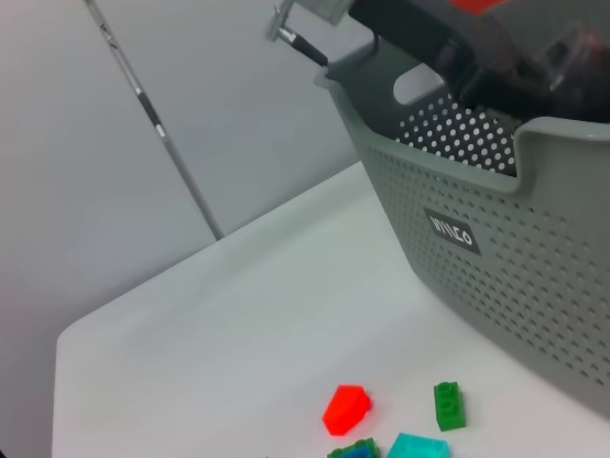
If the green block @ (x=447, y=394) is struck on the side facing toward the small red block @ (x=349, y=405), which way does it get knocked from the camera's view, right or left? right
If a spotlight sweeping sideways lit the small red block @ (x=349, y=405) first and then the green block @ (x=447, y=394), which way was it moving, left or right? right
